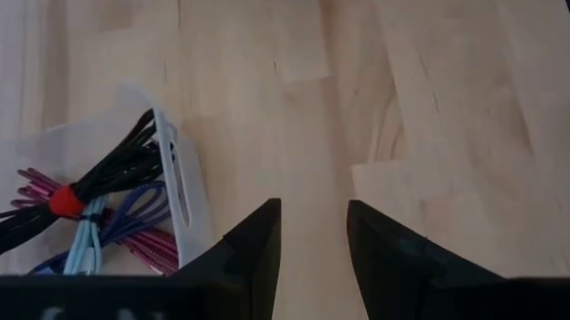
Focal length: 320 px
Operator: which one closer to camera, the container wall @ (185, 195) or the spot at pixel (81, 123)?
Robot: The container wall @ (185, 195)
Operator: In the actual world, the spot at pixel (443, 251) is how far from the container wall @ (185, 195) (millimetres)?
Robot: 211 mm
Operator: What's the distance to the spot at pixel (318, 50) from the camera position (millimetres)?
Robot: 277 mm
